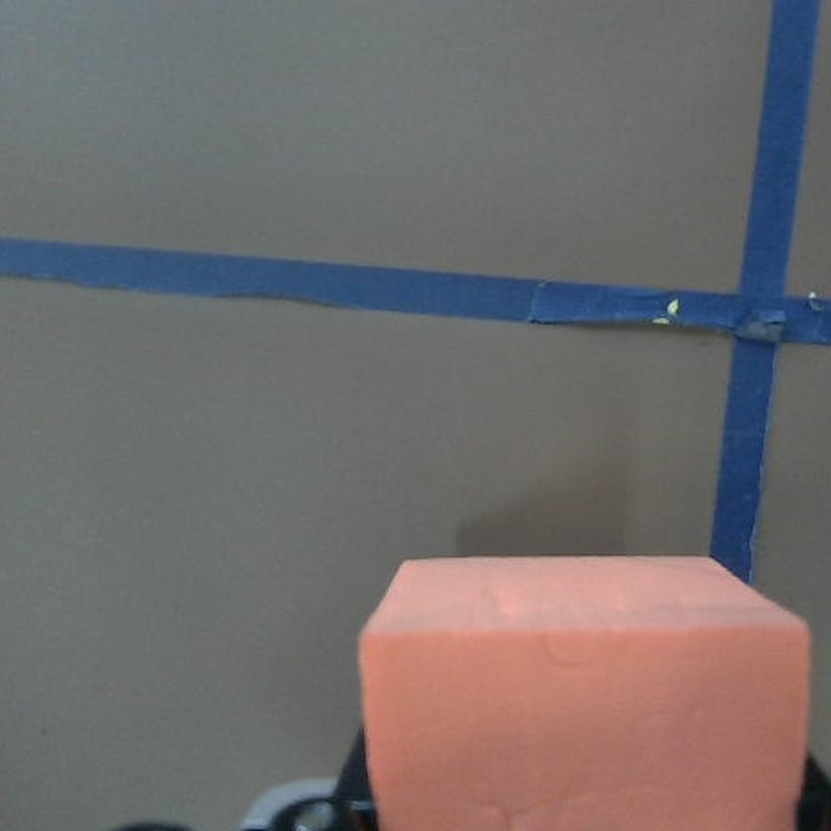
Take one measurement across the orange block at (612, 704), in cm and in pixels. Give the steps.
Real size: about 6.4 cm
Opposite edges: (364, 704), (807, 704)
Size in pixels = 807 - 364 = 443 px
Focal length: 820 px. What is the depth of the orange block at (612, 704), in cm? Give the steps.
Distance from the camera = focal length * real size / size in pixels = 820 * 6.4 / 443 = 11.8 cm
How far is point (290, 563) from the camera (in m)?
0.190
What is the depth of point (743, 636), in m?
0.122
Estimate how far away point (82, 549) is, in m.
0.194
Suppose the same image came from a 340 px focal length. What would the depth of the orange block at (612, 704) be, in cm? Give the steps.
Distance from the camera = focal length * real size / size in pixels = 340 * 6.4 / 443 = 4.9 cm
